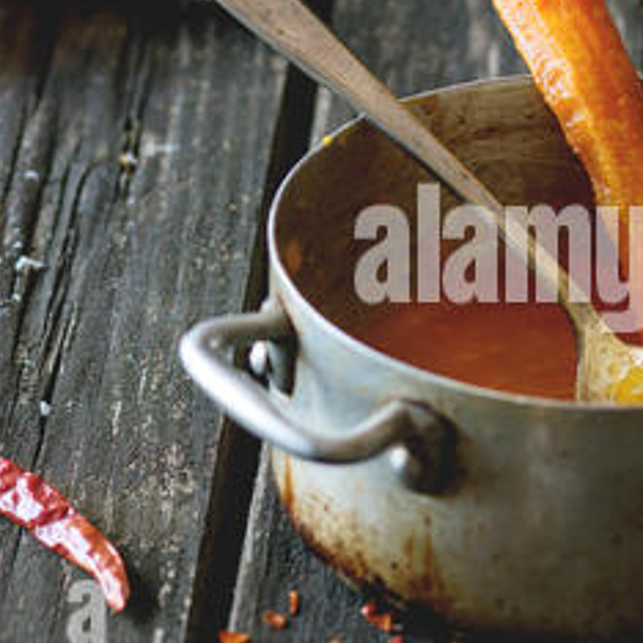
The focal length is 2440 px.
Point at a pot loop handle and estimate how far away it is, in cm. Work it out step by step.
Pixel: (303, 441)
Opposite edges: (182, 342), (449, 474)
Span in the image = √((449 - 182)² + (474 - 342)²) = 298 px
Actual span ≈ 6.4 cm
Depth = focal length · actual span / span in the image = 2440 · 6.4 / 298 = 52.4 cm
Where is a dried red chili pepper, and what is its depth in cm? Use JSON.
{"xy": [23, 504], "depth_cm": 60.7}
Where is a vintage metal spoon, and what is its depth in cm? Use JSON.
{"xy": [421, 144], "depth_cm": 59.3}
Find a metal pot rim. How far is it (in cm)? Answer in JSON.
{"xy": [559, 405], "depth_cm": 51.3}
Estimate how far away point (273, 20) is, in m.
0.599
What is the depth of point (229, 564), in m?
0.607
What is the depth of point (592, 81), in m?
0.614
